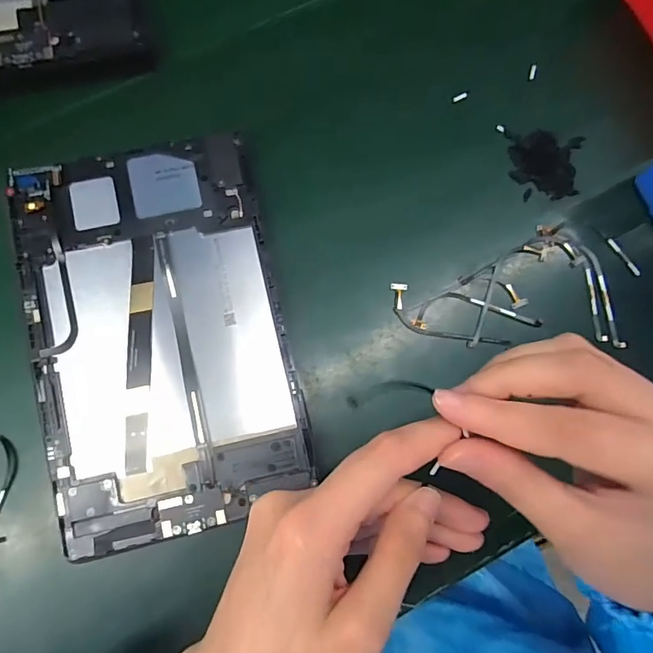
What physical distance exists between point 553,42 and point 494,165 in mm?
106

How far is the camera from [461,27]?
370 mm

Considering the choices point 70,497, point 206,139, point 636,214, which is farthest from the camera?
point 636,214

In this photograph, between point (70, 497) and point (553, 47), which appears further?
point (553, 47)

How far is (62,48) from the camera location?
1.029 feet

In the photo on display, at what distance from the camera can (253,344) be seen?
0.938 feet

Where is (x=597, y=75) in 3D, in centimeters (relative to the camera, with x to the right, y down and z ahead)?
(19.5, -17.8, 36.3)

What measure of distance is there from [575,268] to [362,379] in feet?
0.54

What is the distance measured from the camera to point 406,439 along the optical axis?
6.16 inches

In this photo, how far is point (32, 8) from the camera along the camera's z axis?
316mm

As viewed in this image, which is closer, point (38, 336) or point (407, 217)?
point (38, 336)

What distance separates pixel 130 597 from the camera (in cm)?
26.7

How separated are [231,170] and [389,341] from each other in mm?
150

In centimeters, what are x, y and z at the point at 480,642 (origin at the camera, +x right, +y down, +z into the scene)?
(9.7, 20.1, 28.2)

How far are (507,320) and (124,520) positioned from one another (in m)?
0.27

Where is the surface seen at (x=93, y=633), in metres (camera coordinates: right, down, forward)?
(-0.140, 0.185, 0.259)

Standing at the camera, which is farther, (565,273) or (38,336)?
(565,273)

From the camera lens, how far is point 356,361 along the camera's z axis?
30.5cm

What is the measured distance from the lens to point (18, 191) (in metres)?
0.29

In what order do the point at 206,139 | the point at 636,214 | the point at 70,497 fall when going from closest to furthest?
the point at 70,497 < the point at 206,139 < the point at 636,214

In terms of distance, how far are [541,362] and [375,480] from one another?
0.232 feet

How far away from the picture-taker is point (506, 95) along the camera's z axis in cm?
36.0

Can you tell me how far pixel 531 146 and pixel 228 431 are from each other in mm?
284
